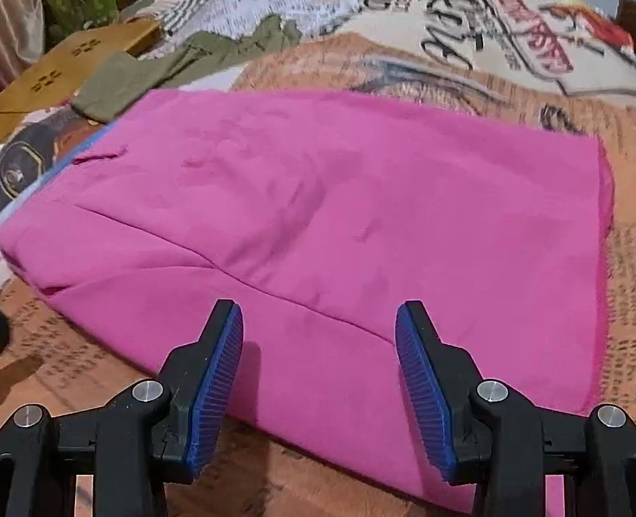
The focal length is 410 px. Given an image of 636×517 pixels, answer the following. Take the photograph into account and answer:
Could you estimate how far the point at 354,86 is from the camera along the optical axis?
12.29 inches

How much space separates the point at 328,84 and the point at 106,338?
26.0 cm

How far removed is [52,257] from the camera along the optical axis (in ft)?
0.515

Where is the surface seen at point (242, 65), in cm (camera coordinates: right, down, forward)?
(-6.9, -17.3, 34.0)

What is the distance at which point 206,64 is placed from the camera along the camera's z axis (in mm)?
496

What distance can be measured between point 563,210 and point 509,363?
0.114m

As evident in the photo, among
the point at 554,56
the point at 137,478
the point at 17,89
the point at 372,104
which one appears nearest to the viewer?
the point at 137,478

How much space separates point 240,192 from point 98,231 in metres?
0.071

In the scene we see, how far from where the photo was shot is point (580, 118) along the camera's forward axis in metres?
0.285

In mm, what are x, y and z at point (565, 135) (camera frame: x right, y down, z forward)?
(190, -88, 265)

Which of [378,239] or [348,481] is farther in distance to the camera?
[378,239]

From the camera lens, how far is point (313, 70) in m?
0.325

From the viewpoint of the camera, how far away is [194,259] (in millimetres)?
159

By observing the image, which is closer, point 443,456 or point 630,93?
point 443,456

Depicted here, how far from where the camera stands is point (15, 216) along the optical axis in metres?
0.184

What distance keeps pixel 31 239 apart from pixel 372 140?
20.3 cm

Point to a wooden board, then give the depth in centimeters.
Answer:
(53, 82), 65.5 centimeters

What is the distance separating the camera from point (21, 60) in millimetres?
1269

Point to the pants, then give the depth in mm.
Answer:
(342, 223), 200 mm
